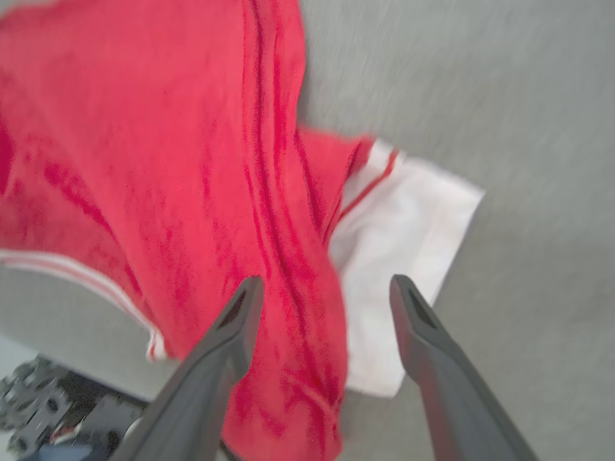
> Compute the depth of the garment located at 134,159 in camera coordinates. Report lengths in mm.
199 mm.
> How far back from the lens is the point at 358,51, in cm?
17 cm.
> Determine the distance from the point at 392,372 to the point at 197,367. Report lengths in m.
0.13 m.
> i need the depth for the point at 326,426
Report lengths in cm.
18 cm.
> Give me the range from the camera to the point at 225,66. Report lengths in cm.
19 cm.
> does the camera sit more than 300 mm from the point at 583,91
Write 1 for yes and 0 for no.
0
